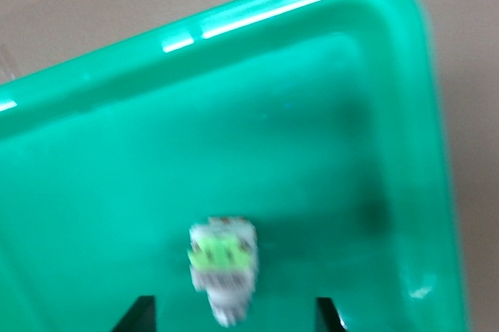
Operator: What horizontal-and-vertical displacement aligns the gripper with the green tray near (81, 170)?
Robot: 0.102 m left, then 0.066 m up
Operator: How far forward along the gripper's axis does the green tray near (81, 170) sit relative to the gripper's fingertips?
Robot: 0.053 m
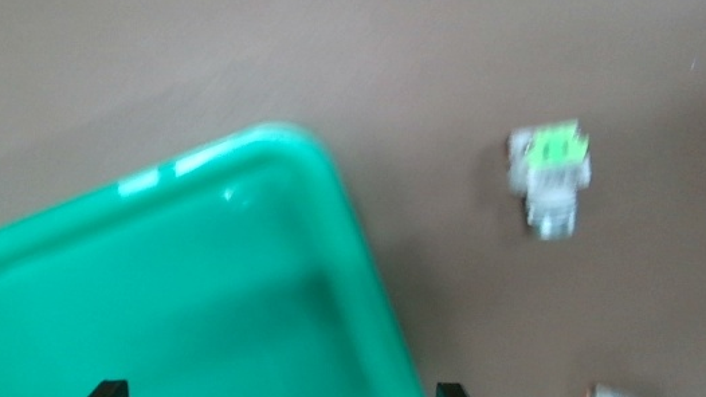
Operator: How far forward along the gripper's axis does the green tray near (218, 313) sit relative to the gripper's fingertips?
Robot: 0.164 m
